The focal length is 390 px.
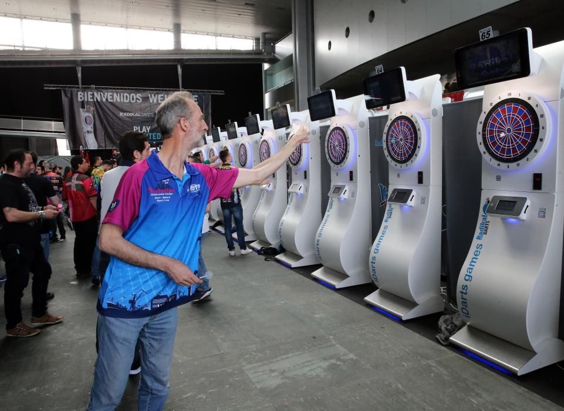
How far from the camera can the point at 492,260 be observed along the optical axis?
9.63 feet

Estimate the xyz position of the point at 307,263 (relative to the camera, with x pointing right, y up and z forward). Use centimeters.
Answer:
(36, -83, 558)

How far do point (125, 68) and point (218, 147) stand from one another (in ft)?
24.6

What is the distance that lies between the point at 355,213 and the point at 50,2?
1258 centimetres

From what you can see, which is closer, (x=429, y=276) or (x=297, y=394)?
(x=297, y=394)

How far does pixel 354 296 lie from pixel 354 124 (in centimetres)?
197

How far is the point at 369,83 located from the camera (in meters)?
4.04

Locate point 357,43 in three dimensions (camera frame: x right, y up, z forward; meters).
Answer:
(1.84, 3.98, 9.59)

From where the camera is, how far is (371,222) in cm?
477

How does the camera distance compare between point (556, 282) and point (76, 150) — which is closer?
point (556, 282)

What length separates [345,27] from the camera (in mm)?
9867

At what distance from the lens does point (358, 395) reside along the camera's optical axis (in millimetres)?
2484

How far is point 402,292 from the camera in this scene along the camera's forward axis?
370 cm

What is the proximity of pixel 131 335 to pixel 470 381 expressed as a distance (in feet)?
7.38

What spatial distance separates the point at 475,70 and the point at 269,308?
2828 millimetres

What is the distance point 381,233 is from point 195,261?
2692 mm

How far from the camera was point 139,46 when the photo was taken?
46.3 feet

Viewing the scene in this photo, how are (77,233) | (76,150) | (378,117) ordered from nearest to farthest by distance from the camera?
(378,117) → (77,233) → (76,150)

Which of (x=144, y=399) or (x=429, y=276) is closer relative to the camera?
(x=144, y=399)

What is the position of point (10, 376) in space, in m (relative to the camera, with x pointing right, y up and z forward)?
(-1.97, -1.24, 2.84)

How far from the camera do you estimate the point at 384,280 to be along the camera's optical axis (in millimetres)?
3867

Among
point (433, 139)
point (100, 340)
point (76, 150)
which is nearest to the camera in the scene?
point (100, 340)

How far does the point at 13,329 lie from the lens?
11.4 feet
